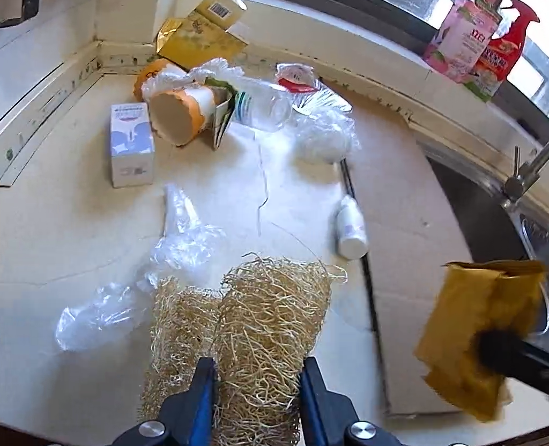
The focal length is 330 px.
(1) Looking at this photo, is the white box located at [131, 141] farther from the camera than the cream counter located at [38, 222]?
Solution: yes
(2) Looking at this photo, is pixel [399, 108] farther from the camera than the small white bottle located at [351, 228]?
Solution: yes
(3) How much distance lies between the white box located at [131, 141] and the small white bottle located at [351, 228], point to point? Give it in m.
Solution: 0.197 metres
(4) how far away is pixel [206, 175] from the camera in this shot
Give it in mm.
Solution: 297 millimetres
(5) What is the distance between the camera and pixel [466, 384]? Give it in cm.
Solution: 13.2 centimetres
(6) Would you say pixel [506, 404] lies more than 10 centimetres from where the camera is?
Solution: yes
